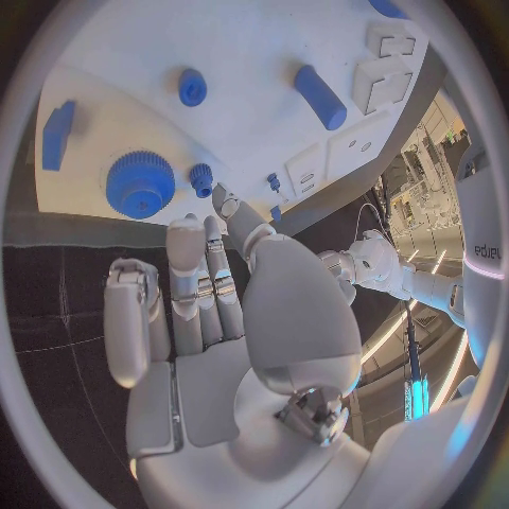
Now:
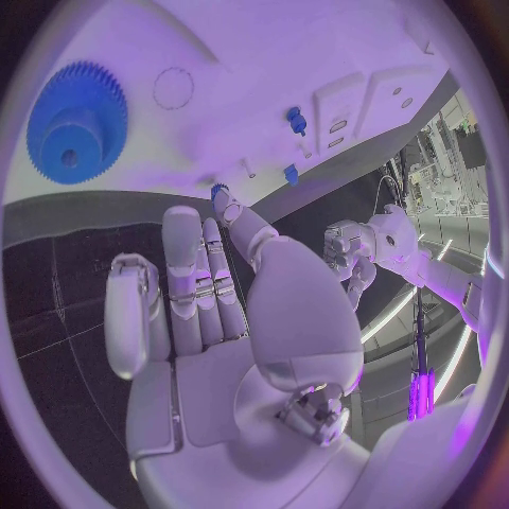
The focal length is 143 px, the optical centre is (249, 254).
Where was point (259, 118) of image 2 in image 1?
[248, 182]
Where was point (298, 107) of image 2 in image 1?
[275, 173]
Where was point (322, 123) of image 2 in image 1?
[294, 179]
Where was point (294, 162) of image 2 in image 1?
[277, 204]
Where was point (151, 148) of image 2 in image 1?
[180, 200]
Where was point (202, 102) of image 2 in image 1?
[214, 177]
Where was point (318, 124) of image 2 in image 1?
[291, 180]
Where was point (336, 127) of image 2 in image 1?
[305, 179]
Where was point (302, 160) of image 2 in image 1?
[282, 204]
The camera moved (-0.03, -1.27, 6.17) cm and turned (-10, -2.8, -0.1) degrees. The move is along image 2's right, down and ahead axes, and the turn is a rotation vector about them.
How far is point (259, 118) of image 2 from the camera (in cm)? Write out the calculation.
In image 1: (248, 182)
Lens distortion: too large to triangulate
Estimated depth ≈ 9.8 cm
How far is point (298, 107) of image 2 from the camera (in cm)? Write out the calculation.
In image 1: (275, 173)
Lens distortion: too large to triangulate
Estimated depth ≈ 9.6 cm
